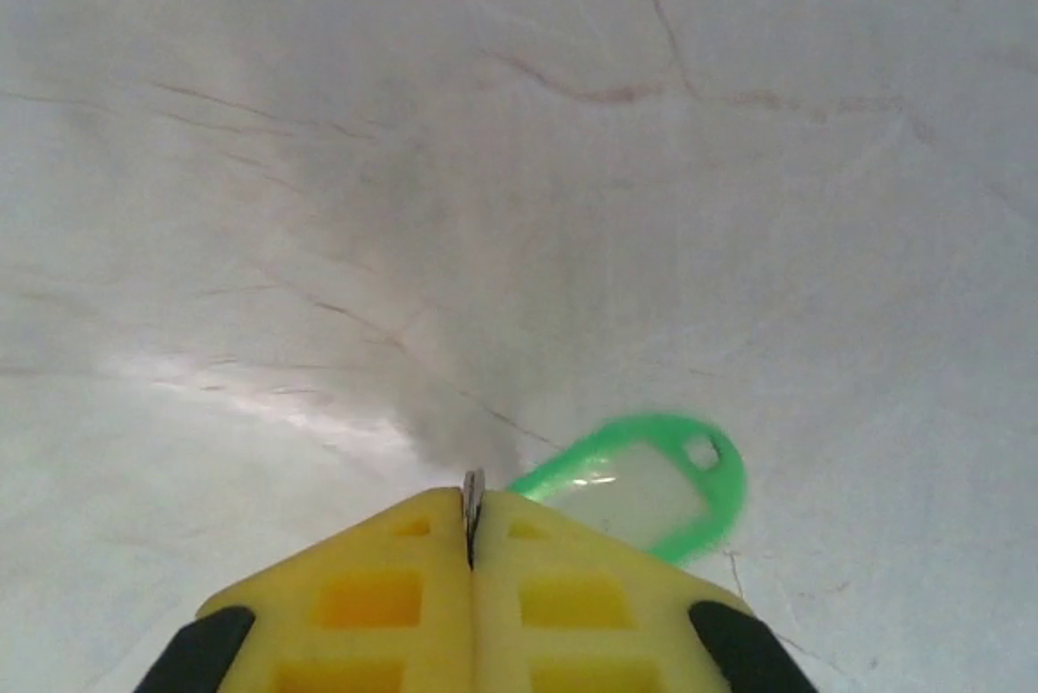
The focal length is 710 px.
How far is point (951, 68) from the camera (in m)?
0.114
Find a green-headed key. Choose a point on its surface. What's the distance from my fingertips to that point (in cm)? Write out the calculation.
Where the fingertips would meet: at (468, 531), depth ≈ 9.3 cm
Green-headed key: at (641, 473), depth ≈ 13.0 cm
Forward = object depth − fingertip depth = 13.0 − 9.3 = 3.7 cm
Right of the fingertips ≈ 3.3 cm
Down from the fingertips ≈ 0.3 cm
Distance = √(forward² + right² + down²) = √(3.7² + 3.3² + 0.3²) = 5.0 cm
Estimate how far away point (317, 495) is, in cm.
13.0
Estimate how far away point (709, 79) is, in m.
0.114
